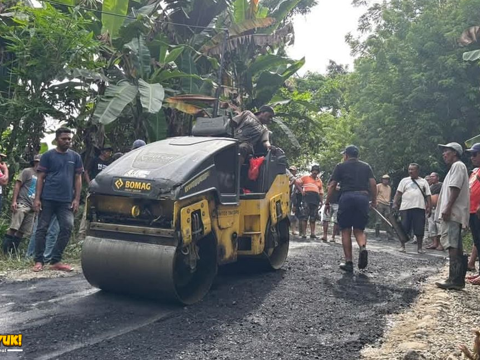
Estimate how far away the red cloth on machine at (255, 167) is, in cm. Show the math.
Endpoints: (259, 156), (250, 180)
Physical size ≈ 29.7 cm
Size in the image = √((259 - 250)² + (180 - 156)²) = 26 px
Focal length ≈ 510 px
Distance = focal length × physical size / size in the image = 510 × 29.7 / 26 = 582.6 cm
